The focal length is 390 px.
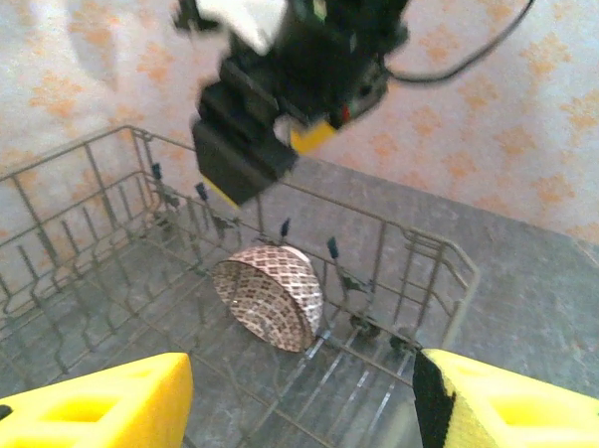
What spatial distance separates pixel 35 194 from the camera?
17.98 inches

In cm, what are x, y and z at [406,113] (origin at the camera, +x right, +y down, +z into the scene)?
(18.4, -19.0, 67.6)

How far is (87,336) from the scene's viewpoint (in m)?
0.439

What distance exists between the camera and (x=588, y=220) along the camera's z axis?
1.954 ft

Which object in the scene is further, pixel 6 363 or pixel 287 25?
pixel 6 363

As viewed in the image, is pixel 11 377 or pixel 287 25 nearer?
pixel 287 25

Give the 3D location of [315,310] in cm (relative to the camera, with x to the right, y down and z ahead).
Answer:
(1.4, 7.6, 34.3)

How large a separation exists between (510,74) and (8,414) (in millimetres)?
651

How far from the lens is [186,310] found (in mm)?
472

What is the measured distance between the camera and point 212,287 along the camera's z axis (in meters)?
0.500

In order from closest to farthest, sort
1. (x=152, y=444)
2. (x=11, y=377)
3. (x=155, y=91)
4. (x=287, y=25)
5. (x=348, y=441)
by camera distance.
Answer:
1. (x=152, y=444)
2. (x=287, y=25)
3. (x=348, y=441)
4. (x=11, y=377)
5. (x=155, y=91)

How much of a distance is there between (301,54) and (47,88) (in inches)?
14.71

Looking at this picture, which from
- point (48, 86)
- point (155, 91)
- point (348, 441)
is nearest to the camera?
point (348, 441)

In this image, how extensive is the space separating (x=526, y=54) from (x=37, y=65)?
60.8 centimetres

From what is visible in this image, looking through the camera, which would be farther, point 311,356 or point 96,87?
point 96,87

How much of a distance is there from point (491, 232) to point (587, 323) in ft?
0.564

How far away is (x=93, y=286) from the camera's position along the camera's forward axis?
19.78 inches

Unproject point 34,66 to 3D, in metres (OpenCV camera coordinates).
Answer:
(-0.286, -0.170, 0.414)

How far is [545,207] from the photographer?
2.041 ft

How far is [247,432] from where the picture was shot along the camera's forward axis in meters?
0.356

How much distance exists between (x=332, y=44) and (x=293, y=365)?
32.5cm

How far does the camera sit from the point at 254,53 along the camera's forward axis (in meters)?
0.214

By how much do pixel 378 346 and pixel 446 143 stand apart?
39.4 centimetres
